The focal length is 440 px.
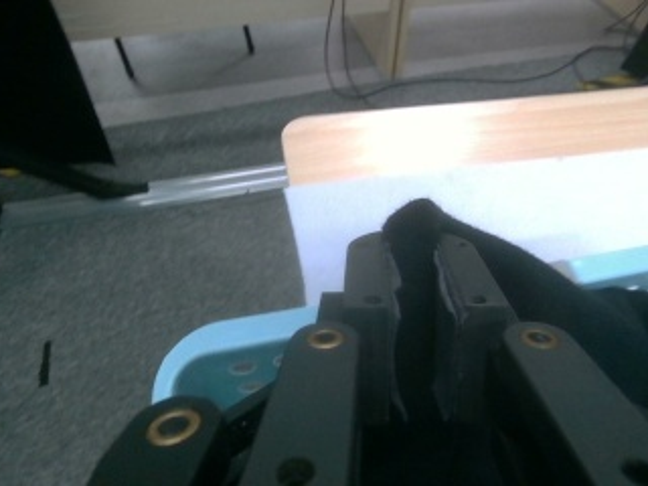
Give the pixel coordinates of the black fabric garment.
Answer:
(422, 229)

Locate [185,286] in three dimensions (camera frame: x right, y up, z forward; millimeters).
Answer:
(-315, -100, 1042)

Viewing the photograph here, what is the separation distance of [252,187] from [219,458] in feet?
3.885

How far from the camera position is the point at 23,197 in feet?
3.913

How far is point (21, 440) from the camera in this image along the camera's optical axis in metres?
0.856

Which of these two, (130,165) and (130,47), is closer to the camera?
(130,165)

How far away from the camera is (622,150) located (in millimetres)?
313

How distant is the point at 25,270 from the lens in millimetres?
1078

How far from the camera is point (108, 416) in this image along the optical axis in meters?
0.875

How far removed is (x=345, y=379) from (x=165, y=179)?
4.168 feet

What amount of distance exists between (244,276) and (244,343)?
3.045 ft

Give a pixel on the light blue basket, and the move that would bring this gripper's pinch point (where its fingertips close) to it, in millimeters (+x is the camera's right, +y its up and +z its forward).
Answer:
[229, 351], offset (-50, -27, 31)

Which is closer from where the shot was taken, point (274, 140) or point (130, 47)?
point (274, 140)

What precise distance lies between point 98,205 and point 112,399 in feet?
1.684

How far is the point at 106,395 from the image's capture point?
89.8 centimetres

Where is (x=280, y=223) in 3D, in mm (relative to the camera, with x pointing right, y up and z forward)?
(-109, 50, 1150)

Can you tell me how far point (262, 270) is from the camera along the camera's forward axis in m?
1.063

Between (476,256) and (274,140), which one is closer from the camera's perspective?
(476,256)

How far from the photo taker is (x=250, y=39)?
1629 mm
